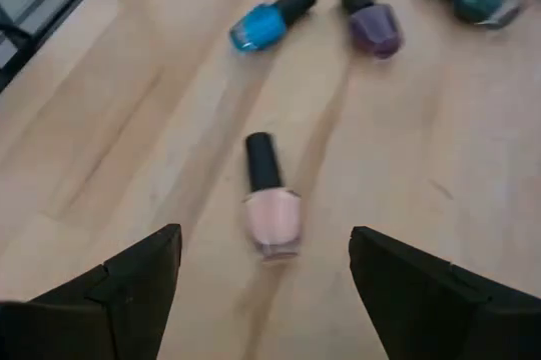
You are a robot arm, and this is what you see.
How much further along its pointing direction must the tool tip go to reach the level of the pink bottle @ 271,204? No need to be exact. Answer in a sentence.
The forward offset of the pink bottle @ 271,204 from the gripper's fingertips along the tool axis is 0.04 meters.
